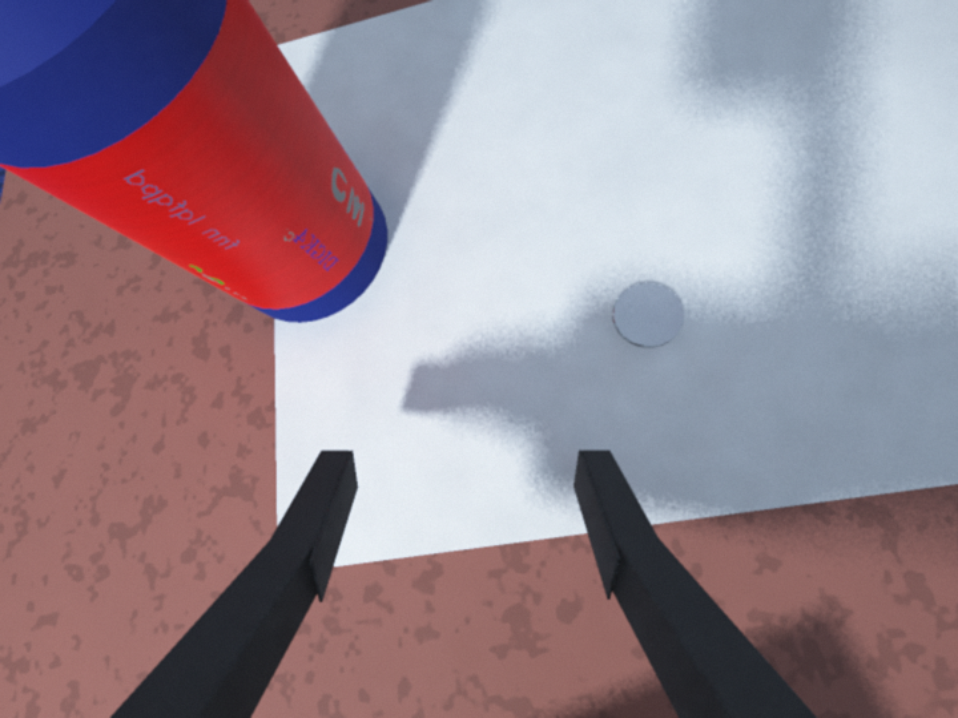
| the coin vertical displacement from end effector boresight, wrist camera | 0.028 meters up |
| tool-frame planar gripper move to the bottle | 0.056 meters left, 0.080 meters up |
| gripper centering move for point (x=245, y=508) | 0.079 meters left, 0.036 meters down |
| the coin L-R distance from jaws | 0.061 meters right |
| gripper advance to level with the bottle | 0.008 meters |
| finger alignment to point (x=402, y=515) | 0.022 meters left, 0.030 meters down |
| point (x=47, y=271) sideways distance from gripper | 0.192 meters left |
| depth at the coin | 0.146 meters |
